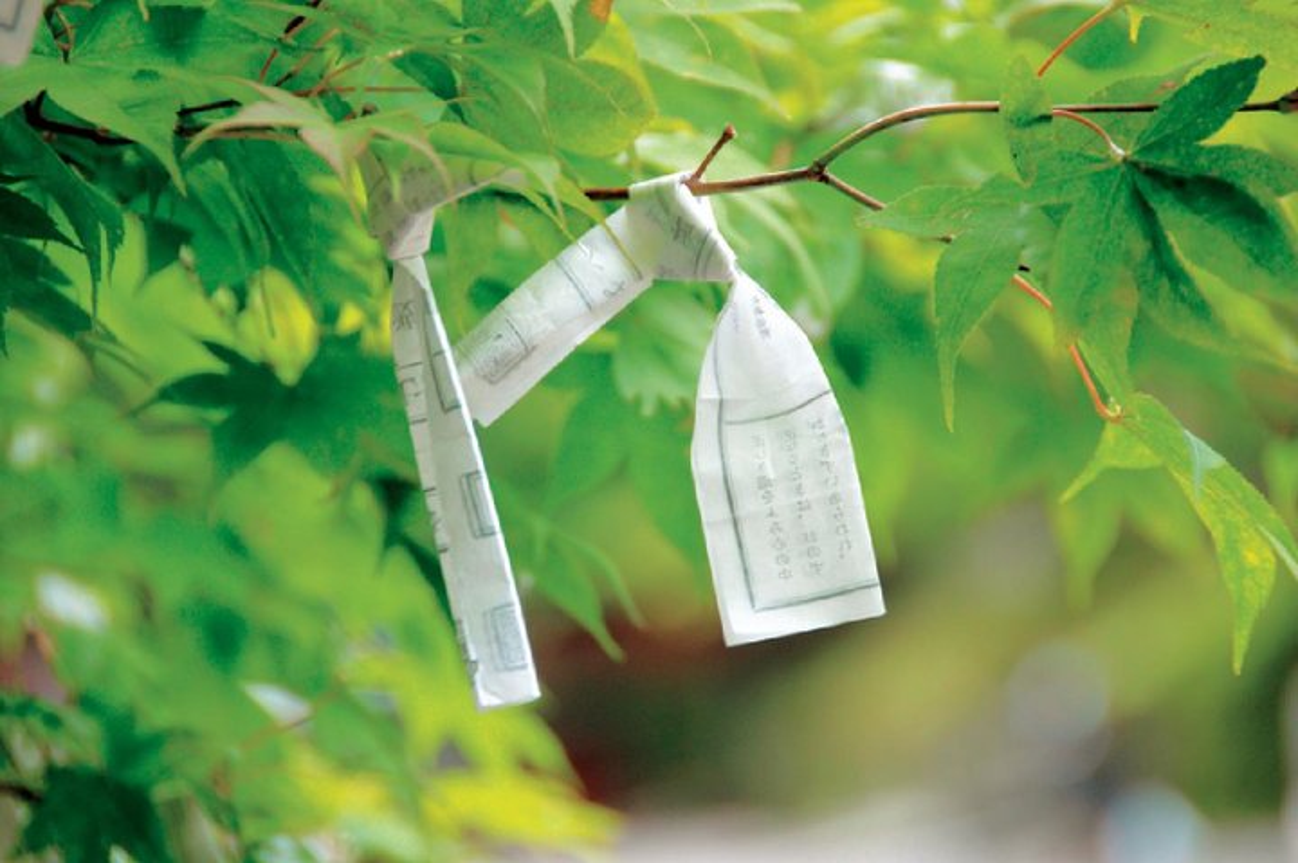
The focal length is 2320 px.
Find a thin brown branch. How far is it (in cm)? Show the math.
Position in the image: (911, 118)
Opposite edges: (586, 193), (1295, 90)
Size in the image = √((1295 - 586)² + (193 - 90)²) = 716 px
Real size ≈ 14.8 cm
Depth = focal length · real size / size in the image = 2320 · 14.8 / 716 = 48.0 cm
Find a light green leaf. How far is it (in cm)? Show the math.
Position in the image: (968, 294)
Opposite edges: (947, 426), (990, 229)
Size in the image = √((990 - 947)² + (426 - 229)²) = 202 px
Real size ≈ 4.0 cm
Depth = focal length · real size / size in the image = 2320 · 4.0 / 202 = 45.9 cm
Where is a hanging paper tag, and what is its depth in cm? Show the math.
Position in the image: (447, 444)
Opposite edges: (372, 157), (502, 703)
Size in the image = √((502 - 372)² + (703 - 157)²) = 561 px
Real size ≈ 11.8 cm
Depth = focal length · real size / size in the image = 2320 · 11.8 / 561 = 48.8 cm
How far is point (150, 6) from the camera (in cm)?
47.5
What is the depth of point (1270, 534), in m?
0.50
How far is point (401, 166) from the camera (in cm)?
47.6
